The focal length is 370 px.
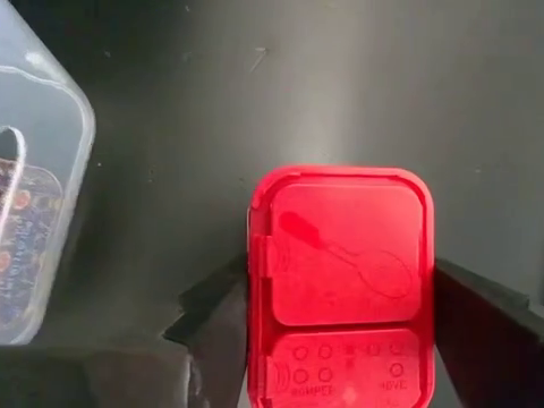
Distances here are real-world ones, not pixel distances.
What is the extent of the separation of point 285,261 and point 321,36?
0.118m

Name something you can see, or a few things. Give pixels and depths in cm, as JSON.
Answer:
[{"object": "lid", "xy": [266, 306], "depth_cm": 8.9}, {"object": "red boxy spice", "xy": [341, 261], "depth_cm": 8.9}]

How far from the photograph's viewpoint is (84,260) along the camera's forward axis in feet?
0.496

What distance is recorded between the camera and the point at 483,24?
0.171 metres

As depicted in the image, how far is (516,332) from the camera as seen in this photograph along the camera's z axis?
6.2cm

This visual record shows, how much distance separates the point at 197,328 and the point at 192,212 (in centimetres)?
9.1

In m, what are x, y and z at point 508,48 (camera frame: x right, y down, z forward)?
(0.116, -0.077, 0.170)

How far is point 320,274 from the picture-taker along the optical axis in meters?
0.089

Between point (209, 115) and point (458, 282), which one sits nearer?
point (458, 282)

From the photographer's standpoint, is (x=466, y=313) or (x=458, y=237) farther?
(x=458, y=237)

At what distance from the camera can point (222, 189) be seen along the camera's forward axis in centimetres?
15.5

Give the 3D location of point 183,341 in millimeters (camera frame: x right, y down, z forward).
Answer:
(-14, 23, 62)

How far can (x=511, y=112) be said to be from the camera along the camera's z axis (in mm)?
167

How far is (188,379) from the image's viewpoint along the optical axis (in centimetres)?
6.4

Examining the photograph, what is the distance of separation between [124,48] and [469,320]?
0.524 ft

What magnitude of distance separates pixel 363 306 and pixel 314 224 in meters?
0.023

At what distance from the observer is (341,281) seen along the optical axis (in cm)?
8.9
